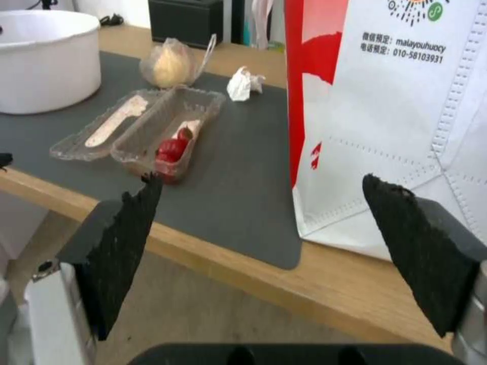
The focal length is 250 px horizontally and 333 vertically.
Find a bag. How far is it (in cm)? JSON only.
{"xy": [388, 75], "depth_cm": 20.0}
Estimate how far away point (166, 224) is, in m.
0.292
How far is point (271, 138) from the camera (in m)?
0.431
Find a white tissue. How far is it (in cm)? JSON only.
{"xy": [242, 82], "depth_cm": 50.6}
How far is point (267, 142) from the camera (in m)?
0.420
